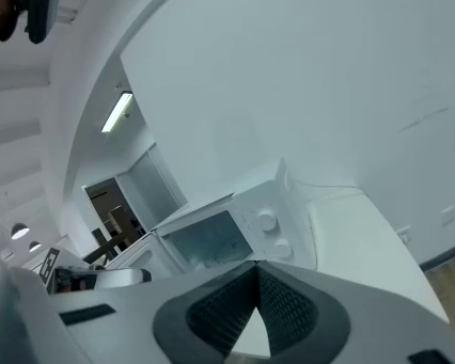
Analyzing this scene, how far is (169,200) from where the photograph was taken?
13.250 ft

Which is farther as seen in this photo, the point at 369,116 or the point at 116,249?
the point at 116,249

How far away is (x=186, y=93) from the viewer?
77.5cm

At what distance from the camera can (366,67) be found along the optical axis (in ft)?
1.322

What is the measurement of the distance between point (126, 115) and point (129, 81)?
2.665 metres

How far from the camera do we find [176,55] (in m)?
0.734

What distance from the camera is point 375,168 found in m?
0.501

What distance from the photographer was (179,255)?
1.819 ft

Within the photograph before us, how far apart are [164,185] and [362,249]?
13.531 feet

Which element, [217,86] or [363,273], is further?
[217,86]

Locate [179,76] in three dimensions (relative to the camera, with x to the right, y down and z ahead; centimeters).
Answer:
(-26.2, -54.3, 76.1)

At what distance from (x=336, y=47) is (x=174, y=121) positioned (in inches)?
33.08

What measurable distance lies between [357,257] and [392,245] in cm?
9.0

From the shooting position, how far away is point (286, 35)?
498mm

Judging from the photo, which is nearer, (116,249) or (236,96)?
(236,96)

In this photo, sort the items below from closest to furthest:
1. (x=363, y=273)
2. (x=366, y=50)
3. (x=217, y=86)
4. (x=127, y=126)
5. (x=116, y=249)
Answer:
(x=363, y=273), (x=366, y=50), (x=217, y=86), (x=116, y=249), (x=127, y=126)

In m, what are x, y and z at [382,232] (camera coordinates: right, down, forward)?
(0.387, 0.130, 0.284)

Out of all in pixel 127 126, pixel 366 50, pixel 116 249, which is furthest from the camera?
pixel 127 126

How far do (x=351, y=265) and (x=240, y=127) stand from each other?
2.150 feet

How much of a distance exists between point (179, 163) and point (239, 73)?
57.5 centimetres

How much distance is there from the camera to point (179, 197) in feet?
12.669

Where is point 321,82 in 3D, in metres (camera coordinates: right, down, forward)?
(0.353, -0.396, 0.505)

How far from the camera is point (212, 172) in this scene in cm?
85.6
